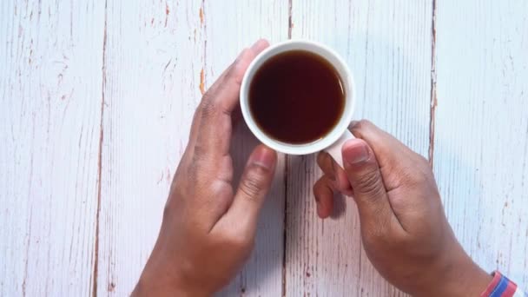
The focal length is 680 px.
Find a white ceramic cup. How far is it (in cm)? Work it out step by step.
Position in the image: (337, 130)
Endpoints: (267, 48), (342, 165)
Size in the image = sqrt((342 - 267)**2 + (165 - 48)**2) = 139 px
Physical size ~ 9.7 cm
Depth = focal length * physical size / size in the image = 680 * 9.7 / 139 = 47.5 cm
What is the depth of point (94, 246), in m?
0.57
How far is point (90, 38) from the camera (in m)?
0.57
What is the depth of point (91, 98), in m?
0.57
